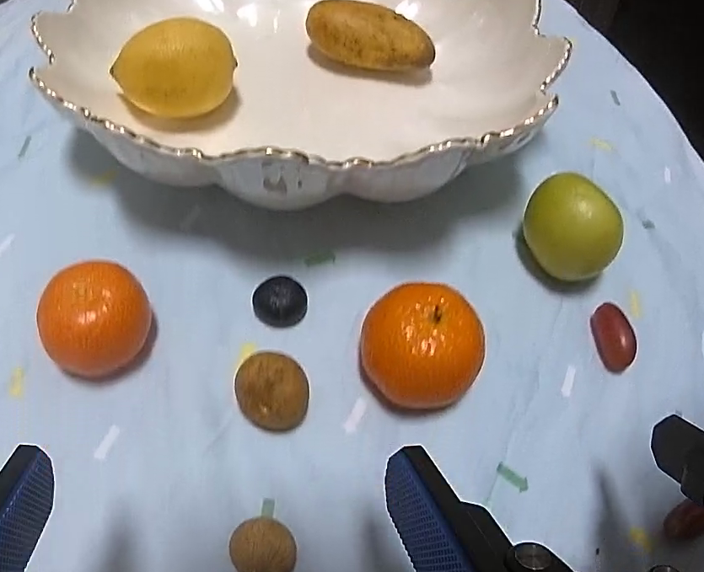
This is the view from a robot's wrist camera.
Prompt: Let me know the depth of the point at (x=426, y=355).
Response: 175 millimetres.

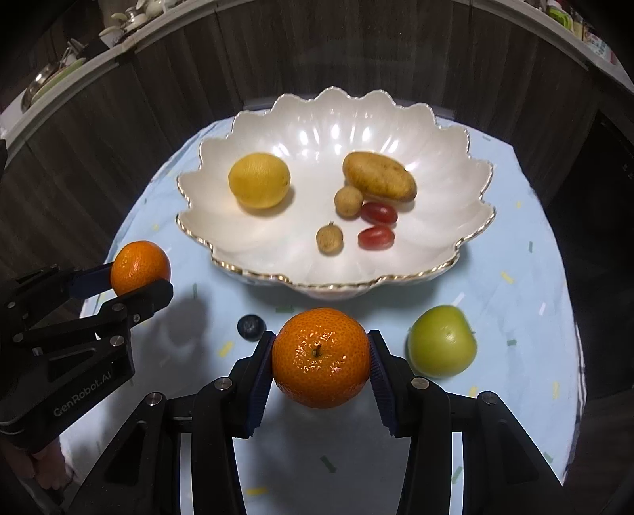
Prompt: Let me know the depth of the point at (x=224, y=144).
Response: 233 millimetres.

